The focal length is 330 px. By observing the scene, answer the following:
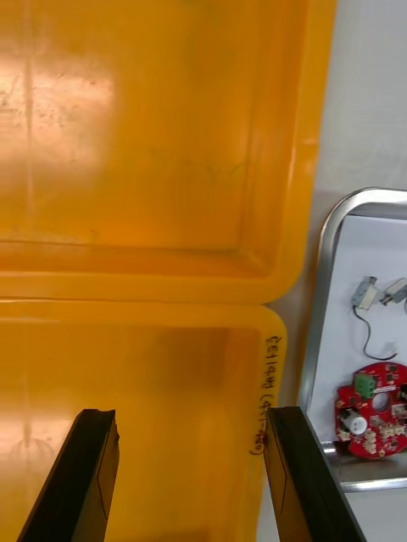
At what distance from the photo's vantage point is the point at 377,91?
0.817 feet

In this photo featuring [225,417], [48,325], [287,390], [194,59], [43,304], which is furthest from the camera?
[287,390]

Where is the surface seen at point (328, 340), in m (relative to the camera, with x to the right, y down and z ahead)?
(0.114, 0.066, 0.284)

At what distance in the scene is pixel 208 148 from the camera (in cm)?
23.7

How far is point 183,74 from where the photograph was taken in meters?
0.225

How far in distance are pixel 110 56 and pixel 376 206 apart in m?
0.210

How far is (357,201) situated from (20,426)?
0.302 m

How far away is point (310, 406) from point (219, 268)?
0.568 feet

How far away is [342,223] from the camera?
0.261m

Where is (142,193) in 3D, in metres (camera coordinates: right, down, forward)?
(-0.038, -0.049, 0.237)

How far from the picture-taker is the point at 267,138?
0.709ft

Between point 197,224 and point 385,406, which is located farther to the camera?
point 385,406

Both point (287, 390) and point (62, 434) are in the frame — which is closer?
point (62, 434)

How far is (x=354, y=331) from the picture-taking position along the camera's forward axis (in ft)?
0.939

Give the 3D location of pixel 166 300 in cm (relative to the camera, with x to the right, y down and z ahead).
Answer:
(-1.6, 2.1, 18.7)

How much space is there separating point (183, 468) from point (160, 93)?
30.3 cm

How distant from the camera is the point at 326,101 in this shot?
0.803 ft

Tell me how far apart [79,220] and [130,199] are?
0.126 feet

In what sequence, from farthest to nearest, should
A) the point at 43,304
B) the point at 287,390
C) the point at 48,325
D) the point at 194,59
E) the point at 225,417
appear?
1. the point at 287,390
2. the point at 225,417
3. the point at 48,325
4. the point at 194,59
5. the point at 43,304

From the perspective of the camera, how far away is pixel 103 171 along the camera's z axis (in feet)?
0.753

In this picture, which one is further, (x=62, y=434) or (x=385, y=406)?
(x=385, y=406)

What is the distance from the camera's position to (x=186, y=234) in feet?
0.812

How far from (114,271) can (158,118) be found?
0.114 meters
